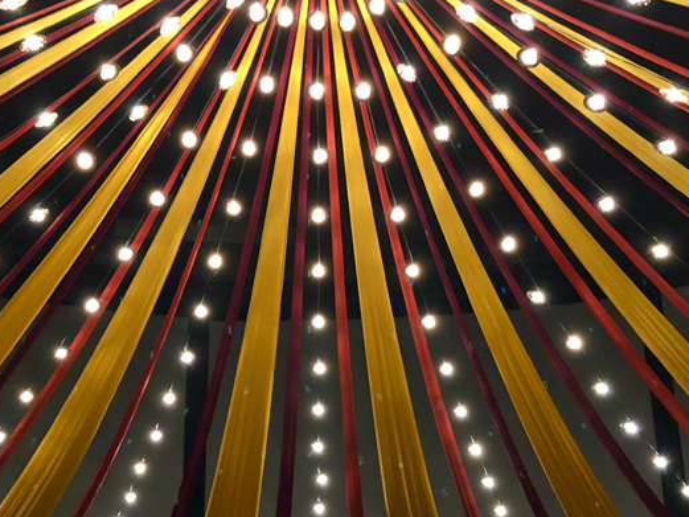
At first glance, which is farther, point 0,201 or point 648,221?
point 648,221

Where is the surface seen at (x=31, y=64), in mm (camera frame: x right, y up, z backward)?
(-1712, 1061, -5170)

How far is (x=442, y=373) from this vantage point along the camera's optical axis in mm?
9550

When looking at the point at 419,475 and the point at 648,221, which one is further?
the point at 648,221

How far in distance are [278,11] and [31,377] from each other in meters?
5.68

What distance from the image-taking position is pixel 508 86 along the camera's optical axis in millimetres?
7594

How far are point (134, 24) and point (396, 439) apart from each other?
3.44m

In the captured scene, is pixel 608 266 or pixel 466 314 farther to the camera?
pixel 466 314

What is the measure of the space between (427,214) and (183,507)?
4092 mm

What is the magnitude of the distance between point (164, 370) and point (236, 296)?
3866 mm

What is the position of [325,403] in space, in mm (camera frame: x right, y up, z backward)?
(-203, -1561, -10235)

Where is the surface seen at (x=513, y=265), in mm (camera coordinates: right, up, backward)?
(1772, -72, -10143)

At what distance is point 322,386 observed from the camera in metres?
10.3

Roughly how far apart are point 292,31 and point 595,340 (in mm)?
6085

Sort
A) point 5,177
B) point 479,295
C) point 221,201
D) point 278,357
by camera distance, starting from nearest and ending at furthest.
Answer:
point 5,177 < point 479,295 < point 221,201 < point 278,357

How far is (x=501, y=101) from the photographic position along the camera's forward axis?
541 centimetres

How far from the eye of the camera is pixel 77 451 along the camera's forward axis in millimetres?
6626

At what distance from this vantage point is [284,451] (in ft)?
22.4

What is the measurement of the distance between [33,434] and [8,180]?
4.67 meters

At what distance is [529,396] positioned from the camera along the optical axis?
260 inches

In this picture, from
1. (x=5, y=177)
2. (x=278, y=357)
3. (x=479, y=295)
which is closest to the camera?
(x=5, y=177)

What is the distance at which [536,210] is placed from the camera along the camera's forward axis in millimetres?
9531

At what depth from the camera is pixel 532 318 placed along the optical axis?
6.21 metres
